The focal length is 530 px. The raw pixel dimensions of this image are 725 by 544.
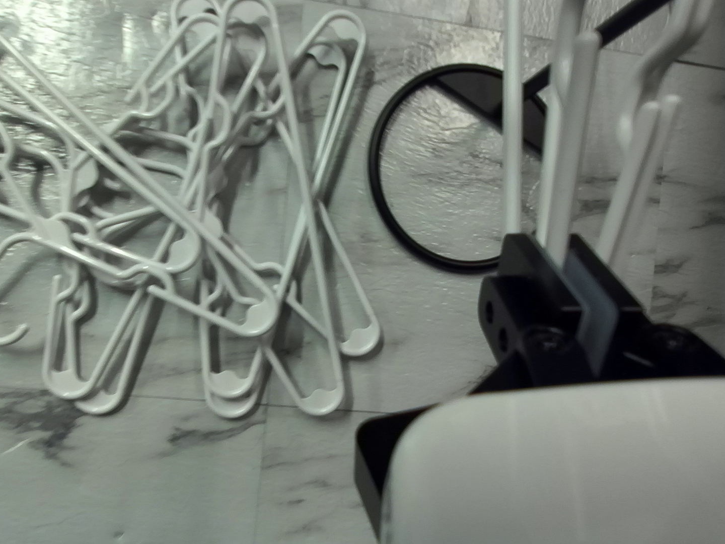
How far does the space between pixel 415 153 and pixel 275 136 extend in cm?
10.8

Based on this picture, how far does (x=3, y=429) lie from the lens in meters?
0.353

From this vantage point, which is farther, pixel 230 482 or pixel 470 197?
pixel 470 197

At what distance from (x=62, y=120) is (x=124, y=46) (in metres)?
0.069

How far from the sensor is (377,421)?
104 millimetres

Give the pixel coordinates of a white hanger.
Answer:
[562,191]

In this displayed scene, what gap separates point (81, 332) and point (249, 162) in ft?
0.561

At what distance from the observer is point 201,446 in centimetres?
38.3

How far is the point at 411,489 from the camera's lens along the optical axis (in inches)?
2.70

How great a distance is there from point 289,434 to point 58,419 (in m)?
0.165

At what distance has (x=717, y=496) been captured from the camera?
65mm

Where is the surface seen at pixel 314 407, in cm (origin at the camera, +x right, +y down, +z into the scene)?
(-3.6, 10.1, 39.8)

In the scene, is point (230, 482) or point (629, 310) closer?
point (629, 310)

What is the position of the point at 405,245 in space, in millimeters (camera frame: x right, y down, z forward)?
(32, -20, 414)

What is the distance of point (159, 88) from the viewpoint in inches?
14.62

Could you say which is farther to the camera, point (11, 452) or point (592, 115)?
point (592, 115)

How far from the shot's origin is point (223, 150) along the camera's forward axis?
1.240ft

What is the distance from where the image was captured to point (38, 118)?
1.156 feet
